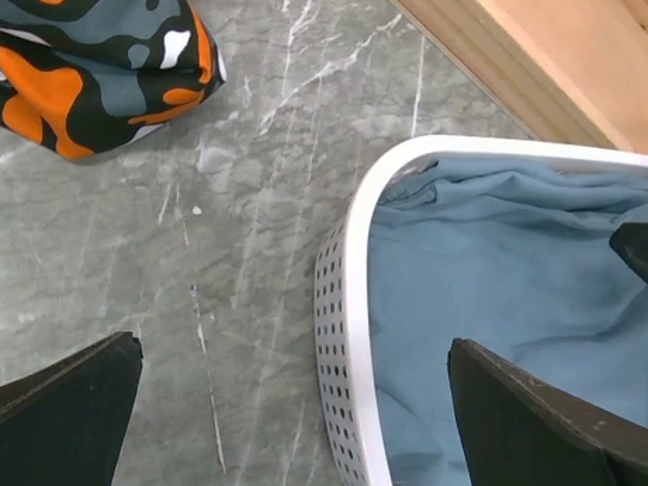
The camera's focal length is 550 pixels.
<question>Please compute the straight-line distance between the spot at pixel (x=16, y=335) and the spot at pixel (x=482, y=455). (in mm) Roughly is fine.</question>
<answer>about 232 mm</answer>
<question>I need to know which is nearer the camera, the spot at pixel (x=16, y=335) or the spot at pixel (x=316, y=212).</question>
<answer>the spot at pixel (x=16, y=335)</answer>
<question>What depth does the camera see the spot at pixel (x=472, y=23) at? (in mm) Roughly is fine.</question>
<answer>about 408 mm</answer>
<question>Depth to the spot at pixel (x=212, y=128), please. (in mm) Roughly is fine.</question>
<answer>about 331 mm</answer>
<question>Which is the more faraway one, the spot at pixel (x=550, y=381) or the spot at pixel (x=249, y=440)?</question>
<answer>the spot at pixel (x=550, y=381)</answer>
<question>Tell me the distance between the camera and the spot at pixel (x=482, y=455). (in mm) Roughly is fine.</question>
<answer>about 118 mm</answer>
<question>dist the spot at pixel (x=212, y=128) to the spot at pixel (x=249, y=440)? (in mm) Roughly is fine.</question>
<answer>about 184 mm</answer>
